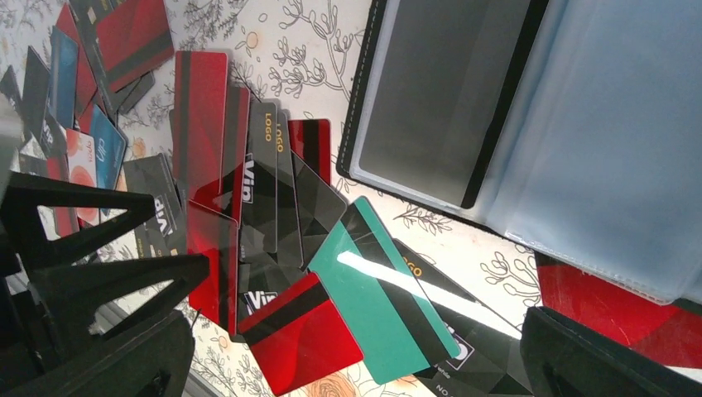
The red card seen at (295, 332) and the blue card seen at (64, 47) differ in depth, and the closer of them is the red card.
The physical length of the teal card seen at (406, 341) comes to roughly 8.1 cm.
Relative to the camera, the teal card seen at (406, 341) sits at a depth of 17.2 cm.
